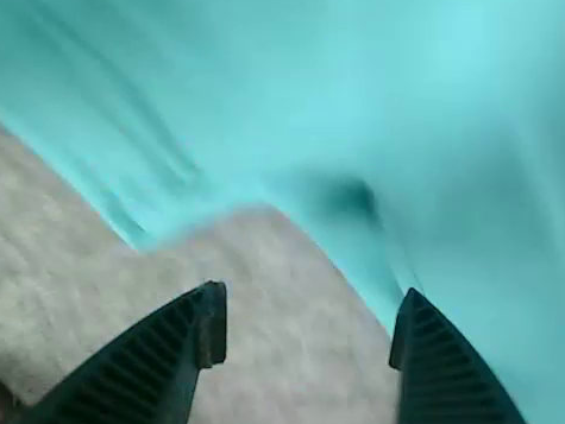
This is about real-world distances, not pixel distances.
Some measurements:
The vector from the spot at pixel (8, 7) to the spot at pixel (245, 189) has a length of 8 centimetres.
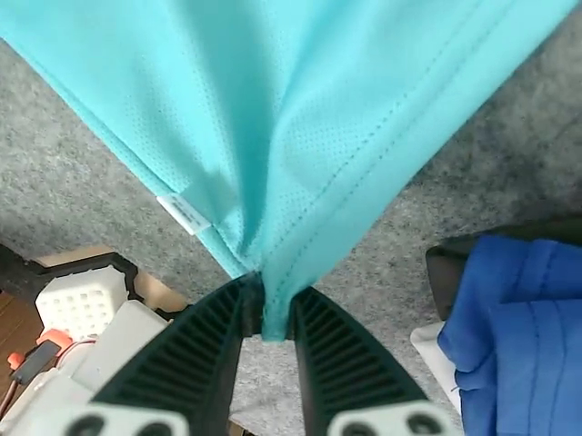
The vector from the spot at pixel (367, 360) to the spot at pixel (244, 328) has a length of 4 centimetres.
